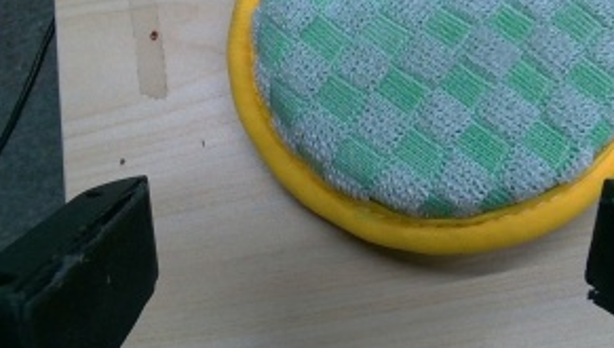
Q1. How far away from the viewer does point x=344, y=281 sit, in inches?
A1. 5.3

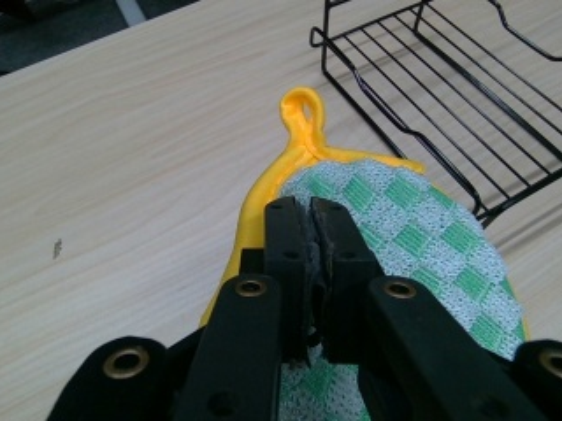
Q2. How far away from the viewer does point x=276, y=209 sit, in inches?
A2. 4.4

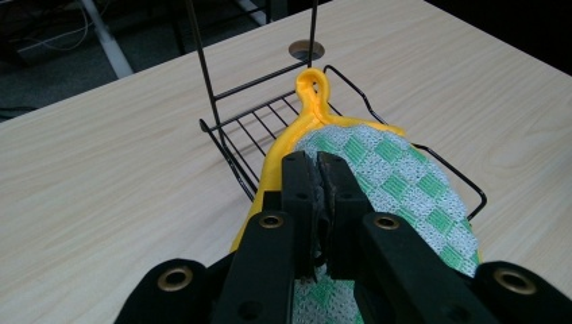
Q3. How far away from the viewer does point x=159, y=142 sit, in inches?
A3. 12.0

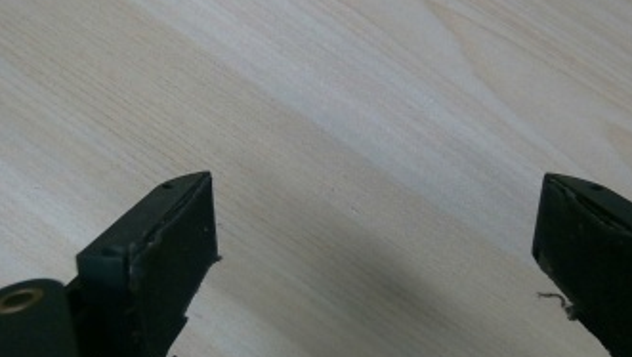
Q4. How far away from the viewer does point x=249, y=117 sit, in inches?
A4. 6.1

